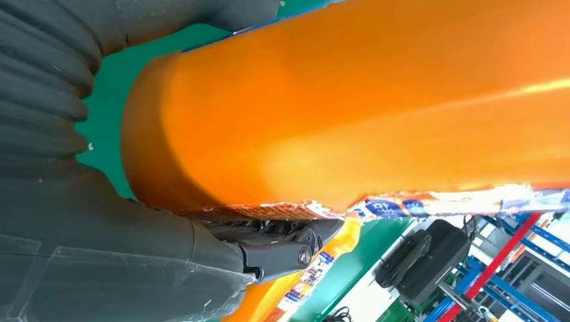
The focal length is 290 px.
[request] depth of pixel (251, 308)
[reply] about 38 centimeters
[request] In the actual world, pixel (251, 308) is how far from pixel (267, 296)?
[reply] about 3 centimeters
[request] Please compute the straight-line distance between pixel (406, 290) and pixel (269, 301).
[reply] about 59 centimeters
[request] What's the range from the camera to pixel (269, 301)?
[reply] about 38 centimeters
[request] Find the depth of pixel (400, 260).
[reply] about 74 centimeters
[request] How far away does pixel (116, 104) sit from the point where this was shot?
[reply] about 21 centimeters
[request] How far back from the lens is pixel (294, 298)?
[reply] about 40 centimeters
